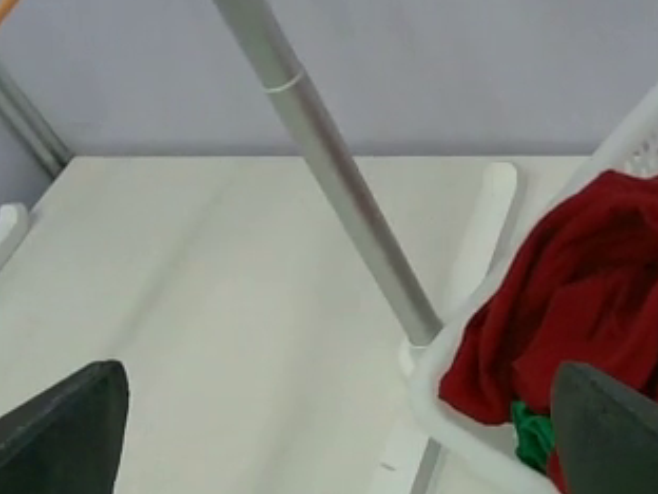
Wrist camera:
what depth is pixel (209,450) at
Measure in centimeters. 60.4
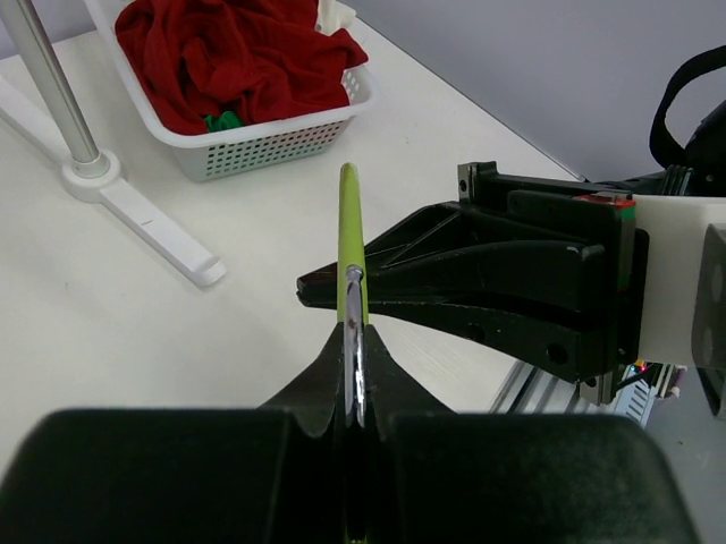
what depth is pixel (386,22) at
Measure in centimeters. 83.2
